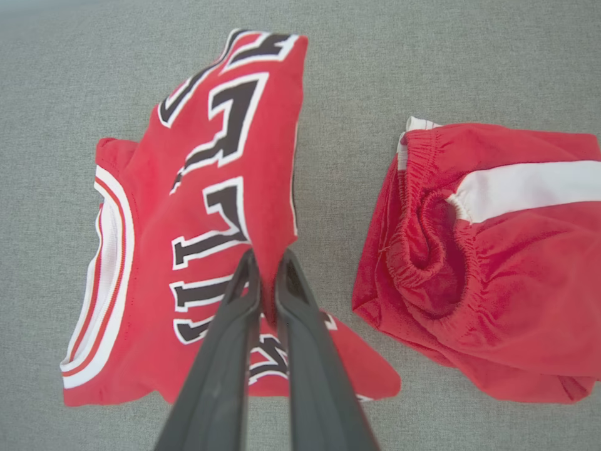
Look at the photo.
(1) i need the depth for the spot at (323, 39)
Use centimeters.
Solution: It's about 25.4 centimeters away.
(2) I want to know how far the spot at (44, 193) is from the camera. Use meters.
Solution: About 0.236 meters.
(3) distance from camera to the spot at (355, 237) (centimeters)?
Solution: Roughly 22.3 centimeters from the viewpoint.
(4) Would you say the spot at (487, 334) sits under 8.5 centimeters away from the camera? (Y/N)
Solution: N
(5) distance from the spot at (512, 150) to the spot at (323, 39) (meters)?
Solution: ~0.166 meters
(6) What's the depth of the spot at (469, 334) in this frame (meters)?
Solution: Somewhere near 0.176 meters.
